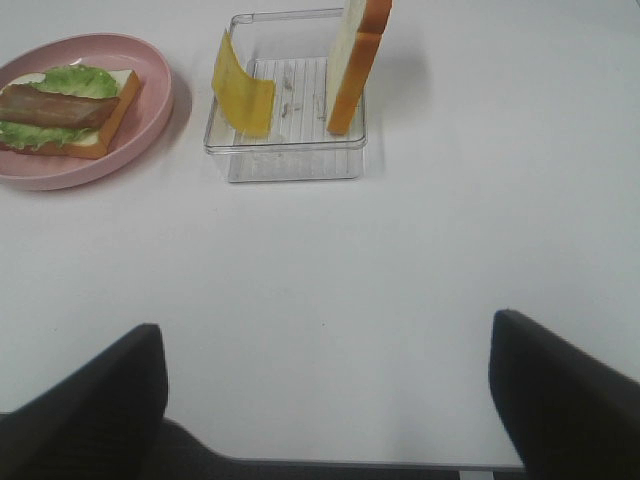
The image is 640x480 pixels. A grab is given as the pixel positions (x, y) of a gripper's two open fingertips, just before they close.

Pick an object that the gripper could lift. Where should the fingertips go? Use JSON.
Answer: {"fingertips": [[193, 147], [243, 142]]}

